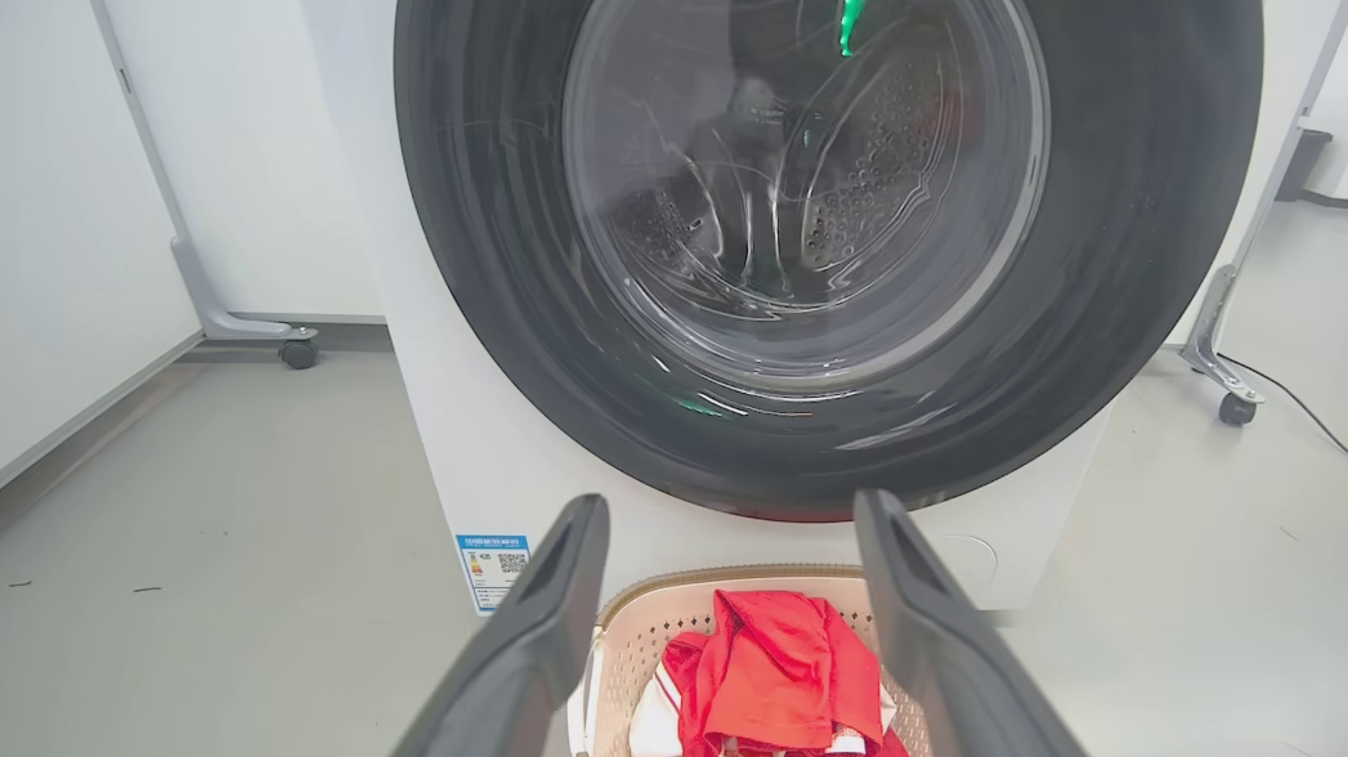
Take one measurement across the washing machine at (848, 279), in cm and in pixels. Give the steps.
Physical span ≈ 49.4 cm
Endpoints: (377, 279), (1200, 279)
Span in the image = 1200 − 377 = 823 px
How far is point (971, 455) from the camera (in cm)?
40.1
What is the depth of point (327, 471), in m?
0.782
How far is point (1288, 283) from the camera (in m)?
1.594
